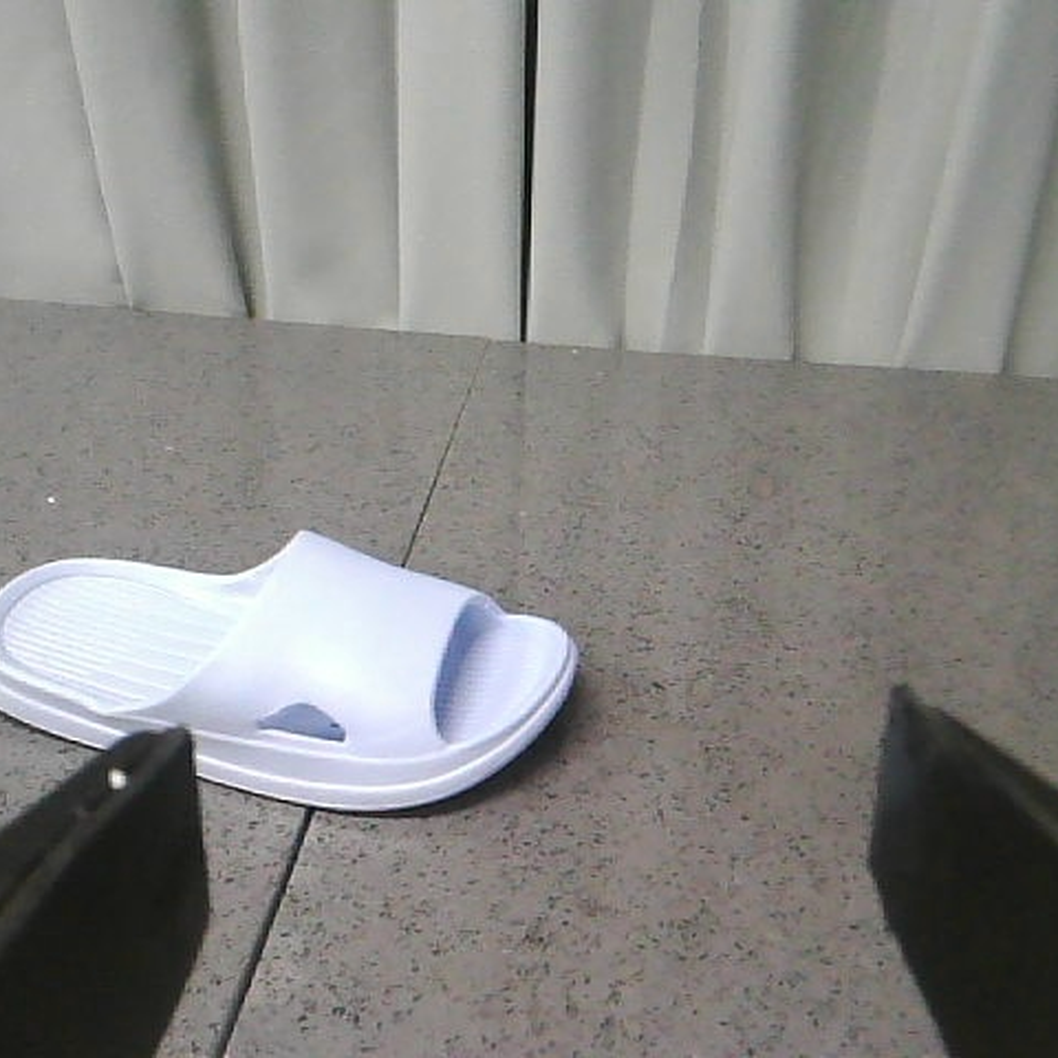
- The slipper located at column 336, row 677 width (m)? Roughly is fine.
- About 0.10m
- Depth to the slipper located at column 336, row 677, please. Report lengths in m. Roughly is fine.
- About 0.40m
